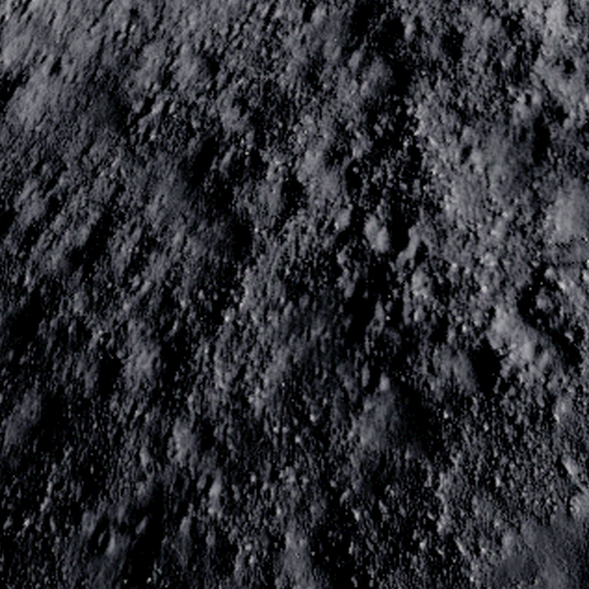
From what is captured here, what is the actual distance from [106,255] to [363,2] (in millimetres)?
6966

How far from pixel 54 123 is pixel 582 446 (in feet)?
36.3

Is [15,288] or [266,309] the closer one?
[266,309]

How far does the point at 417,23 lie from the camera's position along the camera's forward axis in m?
10.5

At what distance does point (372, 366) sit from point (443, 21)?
21.4ft

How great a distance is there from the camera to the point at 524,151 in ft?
30.2

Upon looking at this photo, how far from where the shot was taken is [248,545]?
8699mm

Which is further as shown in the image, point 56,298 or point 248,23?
point 248,23

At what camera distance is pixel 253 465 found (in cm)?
897

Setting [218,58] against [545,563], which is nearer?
[545,563]

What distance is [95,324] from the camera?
34.2 ft

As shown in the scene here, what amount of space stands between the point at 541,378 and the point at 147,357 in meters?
5.90

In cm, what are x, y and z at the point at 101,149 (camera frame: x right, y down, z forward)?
(-385, -293, 1156)

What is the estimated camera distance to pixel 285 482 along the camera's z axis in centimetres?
877

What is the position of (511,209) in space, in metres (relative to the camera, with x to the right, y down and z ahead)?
(3.33, -1.35, 8.96)

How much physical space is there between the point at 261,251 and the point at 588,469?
17.8 ft

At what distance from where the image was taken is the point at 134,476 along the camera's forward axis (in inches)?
373

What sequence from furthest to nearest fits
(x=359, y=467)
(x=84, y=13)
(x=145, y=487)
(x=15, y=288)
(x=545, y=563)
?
(x=84, y=13) → (x=15, y=288) → (x=145, y=487) → (x=359, y=467) → (x=545, y=563)

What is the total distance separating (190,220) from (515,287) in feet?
18.0

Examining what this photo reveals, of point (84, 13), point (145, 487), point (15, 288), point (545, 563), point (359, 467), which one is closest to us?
point (545, 563)

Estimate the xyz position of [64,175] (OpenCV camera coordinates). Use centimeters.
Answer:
(-457, -241, 1162)

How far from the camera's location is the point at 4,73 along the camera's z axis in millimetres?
13026

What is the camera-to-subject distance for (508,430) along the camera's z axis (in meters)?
8.09
